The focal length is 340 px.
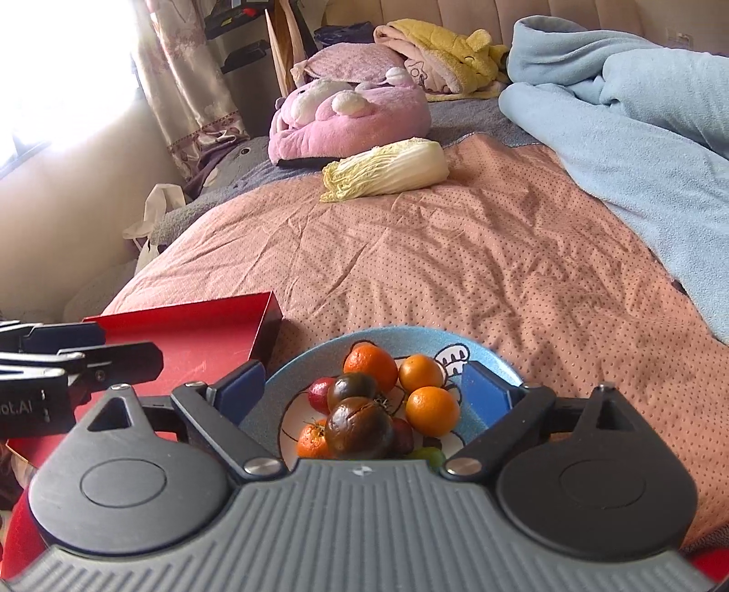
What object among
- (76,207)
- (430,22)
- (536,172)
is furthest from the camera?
(430,22)

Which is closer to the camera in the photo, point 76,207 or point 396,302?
point 396,302

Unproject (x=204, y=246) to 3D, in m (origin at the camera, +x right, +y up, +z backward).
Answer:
(-0.264, 0.065, -0.520)

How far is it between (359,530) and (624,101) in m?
0.570

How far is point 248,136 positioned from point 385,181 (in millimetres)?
1235

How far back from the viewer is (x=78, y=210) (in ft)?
3.283

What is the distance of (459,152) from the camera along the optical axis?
560 millimetres

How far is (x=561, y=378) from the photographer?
0.700ft

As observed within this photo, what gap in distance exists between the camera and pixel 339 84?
686 mm

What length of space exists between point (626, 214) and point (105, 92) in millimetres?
1885

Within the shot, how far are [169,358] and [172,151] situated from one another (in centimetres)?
150.8

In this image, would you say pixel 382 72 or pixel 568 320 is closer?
pixel 568 320

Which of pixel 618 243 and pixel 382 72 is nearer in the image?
pixel 618 243

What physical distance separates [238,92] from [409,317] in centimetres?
186.4

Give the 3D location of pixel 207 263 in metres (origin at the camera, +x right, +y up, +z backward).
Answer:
(-0.237, 0.034, -0.481)

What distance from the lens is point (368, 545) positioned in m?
0.038

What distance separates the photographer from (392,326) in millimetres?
303

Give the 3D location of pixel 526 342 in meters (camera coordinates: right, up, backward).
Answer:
(0.127, -0.044, -0.243)

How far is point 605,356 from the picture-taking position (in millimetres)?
203

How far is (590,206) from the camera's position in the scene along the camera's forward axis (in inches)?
14.26

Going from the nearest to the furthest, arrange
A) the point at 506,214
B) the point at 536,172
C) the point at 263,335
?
1. the point at 263,335
2. the point at 506,214
3. the point at 536,172

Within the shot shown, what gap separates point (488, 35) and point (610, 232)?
37.31 inches

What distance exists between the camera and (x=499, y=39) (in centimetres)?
135.3
